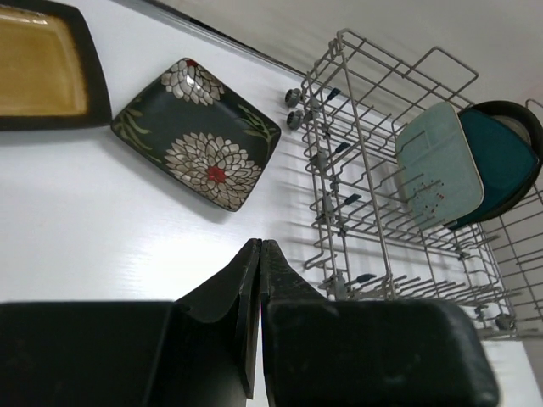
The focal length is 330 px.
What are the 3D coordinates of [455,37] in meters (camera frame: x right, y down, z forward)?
(0.360, -0.339, 0.651)

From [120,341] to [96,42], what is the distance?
1.764 ft

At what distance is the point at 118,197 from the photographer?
38.4 cm

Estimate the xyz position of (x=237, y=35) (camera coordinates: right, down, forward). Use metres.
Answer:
(-0.068, -0.322, 0.612)

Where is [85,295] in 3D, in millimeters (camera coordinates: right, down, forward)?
(-187, 86, 326)

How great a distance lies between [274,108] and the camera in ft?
1.931

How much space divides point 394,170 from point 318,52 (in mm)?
286

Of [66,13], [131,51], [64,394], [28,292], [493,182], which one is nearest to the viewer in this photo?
[64,394]

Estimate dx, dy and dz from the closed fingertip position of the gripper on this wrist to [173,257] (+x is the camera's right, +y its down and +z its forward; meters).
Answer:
(-0.112, 0.041, 0.239)

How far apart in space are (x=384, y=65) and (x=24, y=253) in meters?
0.631

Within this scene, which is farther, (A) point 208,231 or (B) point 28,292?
(A) point 208,231

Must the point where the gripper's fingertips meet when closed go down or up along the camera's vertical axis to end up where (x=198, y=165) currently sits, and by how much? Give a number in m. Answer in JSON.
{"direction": "up", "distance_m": 0.073}

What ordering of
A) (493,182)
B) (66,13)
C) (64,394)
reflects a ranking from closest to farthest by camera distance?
(64,394) → (66,13) → (493,182)

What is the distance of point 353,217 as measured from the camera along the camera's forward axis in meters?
0.560

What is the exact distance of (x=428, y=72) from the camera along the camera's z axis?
724 millimetres

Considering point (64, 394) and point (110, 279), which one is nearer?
point (64, 394)

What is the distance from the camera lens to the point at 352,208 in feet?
1.865

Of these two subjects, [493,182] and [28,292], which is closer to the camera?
[28,292]

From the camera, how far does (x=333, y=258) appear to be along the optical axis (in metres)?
0.410

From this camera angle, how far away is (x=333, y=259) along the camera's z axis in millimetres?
410

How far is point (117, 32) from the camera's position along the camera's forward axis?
478 mm

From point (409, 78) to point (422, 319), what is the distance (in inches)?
28.19

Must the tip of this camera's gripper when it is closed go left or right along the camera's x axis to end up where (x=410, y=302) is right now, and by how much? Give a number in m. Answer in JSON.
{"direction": "right", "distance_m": 0.020}

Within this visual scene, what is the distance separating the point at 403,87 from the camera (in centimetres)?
74.1

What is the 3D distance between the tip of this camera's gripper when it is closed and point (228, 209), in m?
0.277

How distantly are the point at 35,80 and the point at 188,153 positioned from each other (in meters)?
0.189

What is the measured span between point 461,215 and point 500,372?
0.337 m
